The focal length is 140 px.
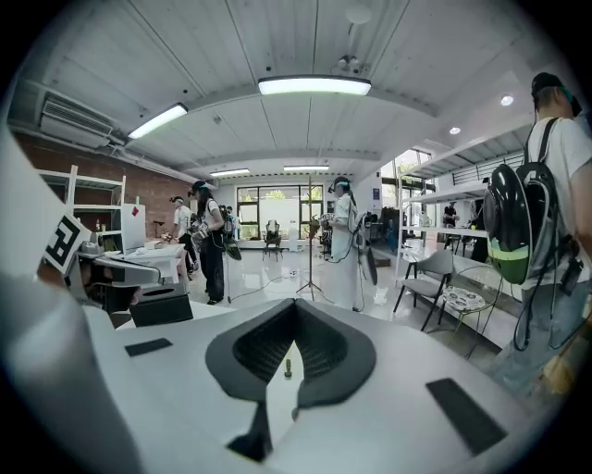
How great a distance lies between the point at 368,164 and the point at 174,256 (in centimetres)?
467.2

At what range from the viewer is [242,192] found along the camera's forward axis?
4.319m

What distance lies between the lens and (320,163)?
384.4cm

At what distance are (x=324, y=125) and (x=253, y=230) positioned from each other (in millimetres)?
3484

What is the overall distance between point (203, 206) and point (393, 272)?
11.862 ft

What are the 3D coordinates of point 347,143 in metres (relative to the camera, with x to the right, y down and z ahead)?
(1.069, -2.035, 2.685)

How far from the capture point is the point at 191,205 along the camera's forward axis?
3.801 metres

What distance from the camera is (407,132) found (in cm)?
191.1

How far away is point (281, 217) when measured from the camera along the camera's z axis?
4301 millimetres

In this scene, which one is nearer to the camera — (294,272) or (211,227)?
(211,227)

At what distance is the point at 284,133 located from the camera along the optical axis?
7.899 ft

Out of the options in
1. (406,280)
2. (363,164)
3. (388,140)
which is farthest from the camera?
(363,164)

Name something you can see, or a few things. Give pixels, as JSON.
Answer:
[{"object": "knife", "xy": [289, 367]}]

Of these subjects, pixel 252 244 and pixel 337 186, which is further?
pixel 252 244

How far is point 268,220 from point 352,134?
3.244 metres

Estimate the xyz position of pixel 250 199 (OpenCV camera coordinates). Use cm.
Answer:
(-157.9, -114.5, 431.4)

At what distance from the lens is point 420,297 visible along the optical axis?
154.7 cm

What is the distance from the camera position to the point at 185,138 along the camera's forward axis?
2023mm
